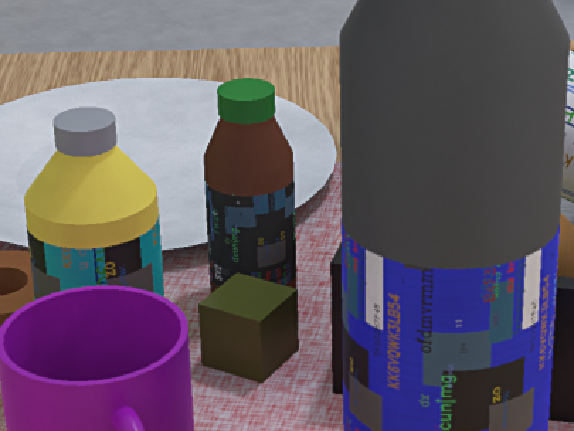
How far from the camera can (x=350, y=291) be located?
0.66 m

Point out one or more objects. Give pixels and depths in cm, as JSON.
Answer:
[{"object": "mug", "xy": [99, 418], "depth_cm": 69.4}, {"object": "cube", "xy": [248, 328], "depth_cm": 83.3}]

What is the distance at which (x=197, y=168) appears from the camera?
1.06 m

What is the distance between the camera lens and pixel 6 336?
2.384 feet

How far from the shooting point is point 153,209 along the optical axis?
0.83 m

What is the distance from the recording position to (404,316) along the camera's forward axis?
2.110ft

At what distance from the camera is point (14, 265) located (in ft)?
3.02

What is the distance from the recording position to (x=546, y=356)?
0.67 metres

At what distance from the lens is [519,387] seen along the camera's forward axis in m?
0.66
